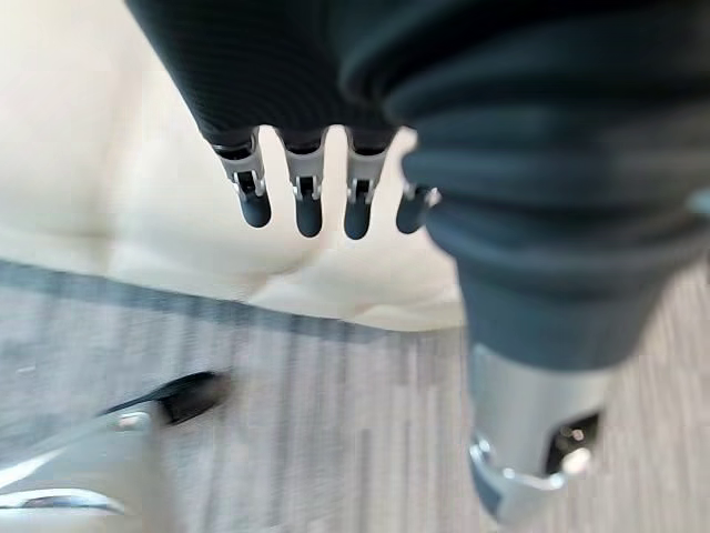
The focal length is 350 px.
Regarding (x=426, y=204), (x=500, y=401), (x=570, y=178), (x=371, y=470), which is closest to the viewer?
(x=570, y=178)

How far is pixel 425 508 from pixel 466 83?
909 millimetres

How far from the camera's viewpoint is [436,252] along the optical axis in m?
0.346

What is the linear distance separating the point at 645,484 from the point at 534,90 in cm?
180.2

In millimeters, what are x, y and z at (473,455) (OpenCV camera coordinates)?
(27, 42, 86)

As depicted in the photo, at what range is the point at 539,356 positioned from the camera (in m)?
0.062

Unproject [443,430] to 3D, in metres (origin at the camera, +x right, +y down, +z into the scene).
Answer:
(0.192, 0.345, 0.834)

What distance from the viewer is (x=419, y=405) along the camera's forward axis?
81.1 cm

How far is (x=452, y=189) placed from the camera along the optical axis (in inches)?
2.40

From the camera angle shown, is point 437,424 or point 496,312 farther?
point 437,424

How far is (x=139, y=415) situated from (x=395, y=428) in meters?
0.495

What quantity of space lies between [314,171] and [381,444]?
715 millimetres

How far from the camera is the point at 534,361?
63 mm

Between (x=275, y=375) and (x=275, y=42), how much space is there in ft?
2.134

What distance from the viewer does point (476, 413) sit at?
0.082 meters

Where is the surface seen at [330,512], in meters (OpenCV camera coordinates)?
(-0.063, 0.435, 0.672)

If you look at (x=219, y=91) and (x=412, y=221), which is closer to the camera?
(x=219, y=91)

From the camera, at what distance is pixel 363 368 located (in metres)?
0.757

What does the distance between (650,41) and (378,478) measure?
0.821 meters

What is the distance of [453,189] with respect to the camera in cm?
6.1

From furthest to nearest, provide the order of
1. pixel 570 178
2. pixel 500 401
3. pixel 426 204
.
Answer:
pixel 426 204
pixel 500 401
pixel 570 178

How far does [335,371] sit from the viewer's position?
72.5 centimetres
